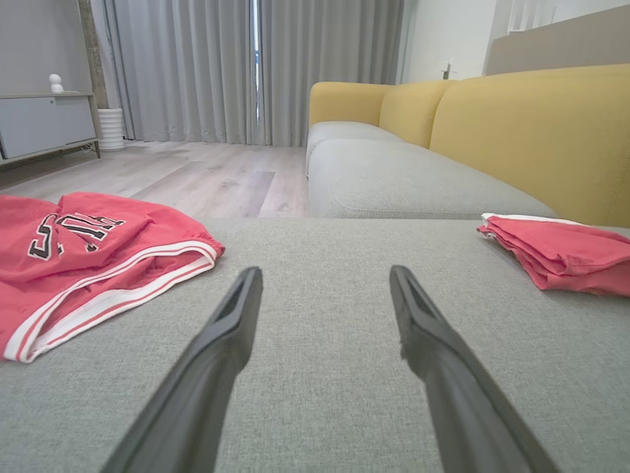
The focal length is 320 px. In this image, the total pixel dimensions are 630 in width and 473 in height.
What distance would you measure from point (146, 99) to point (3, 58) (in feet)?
4.80

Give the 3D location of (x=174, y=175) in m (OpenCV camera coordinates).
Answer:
(-0.974, -0.420, 2.258)

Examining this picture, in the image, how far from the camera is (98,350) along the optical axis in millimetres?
229

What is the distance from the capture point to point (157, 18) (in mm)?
3269

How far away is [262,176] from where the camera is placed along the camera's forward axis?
2347 mm

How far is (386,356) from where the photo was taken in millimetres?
230

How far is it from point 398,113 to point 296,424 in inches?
92.45

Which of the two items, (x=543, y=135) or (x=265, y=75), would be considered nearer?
(x=543, y=135)

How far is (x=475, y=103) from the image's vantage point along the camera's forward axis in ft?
4.10

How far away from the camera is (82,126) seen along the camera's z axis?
96.57 inches

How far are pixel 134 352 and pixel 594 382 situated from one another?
1.089 feet

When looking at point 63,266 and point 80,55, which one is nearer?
point 63,266

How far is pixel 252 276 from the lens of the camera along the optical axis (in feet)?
0.32

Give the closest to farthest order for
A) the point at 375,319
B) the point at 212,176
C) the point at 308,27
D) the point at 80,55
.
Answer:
the point at 375,319 < the point at 212,176 < the point at 80,55 < the point at 308,27

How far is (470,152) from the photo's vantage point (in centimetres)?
125.2

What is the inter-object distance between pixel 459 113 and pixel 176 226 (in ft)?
4.52

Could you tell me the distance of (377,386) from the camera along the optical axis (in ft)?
0.68

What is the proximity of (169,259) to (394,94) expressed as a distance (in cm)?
247.2

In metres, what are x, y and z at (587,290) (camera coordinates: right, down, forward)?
(0.264, 0.052, 0.294)

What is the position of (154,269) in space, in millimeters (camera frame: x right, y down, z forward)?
(-161, 34, 324)

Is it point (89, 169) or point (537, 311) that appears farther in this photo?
point (89, 169)

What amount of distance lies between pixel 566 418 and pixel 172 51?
412.6cm

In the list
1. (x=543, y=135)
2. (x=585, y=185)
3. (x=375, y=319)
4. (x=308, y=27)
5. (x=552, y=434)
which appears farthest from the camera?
(x=308, y=27)
